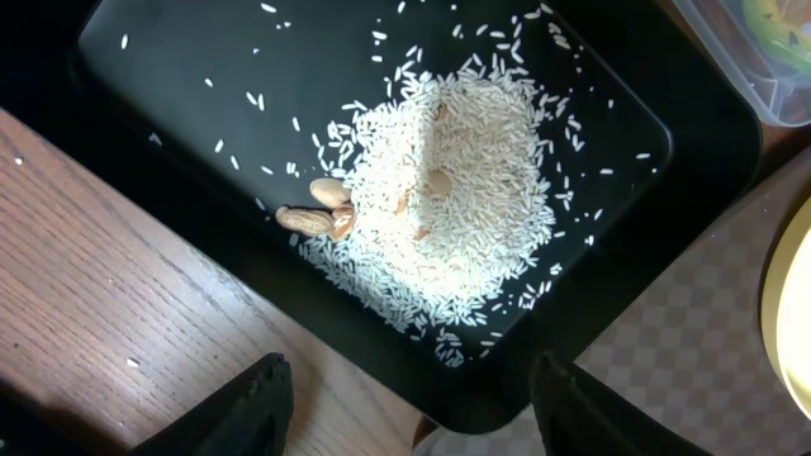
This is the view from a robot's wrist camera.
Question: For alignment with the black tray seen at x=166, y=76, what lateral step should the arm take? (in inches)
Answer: It comes to 4.3 in left.

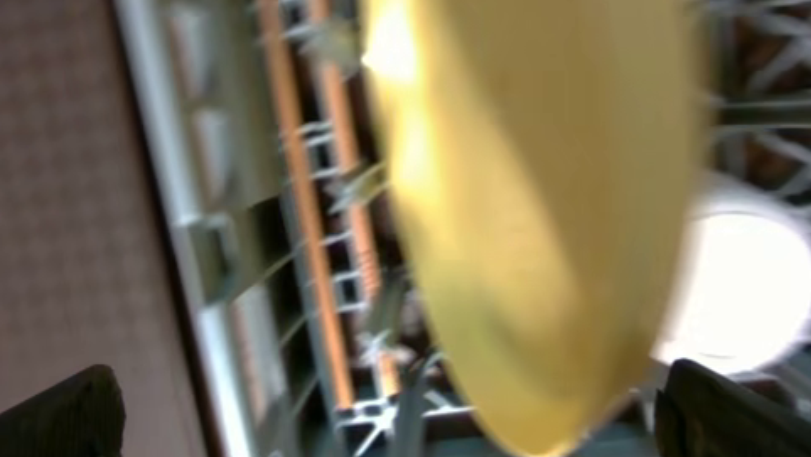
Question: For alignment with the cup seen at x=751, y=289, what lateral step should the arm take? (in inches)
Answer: It comes to 4.2 in right.

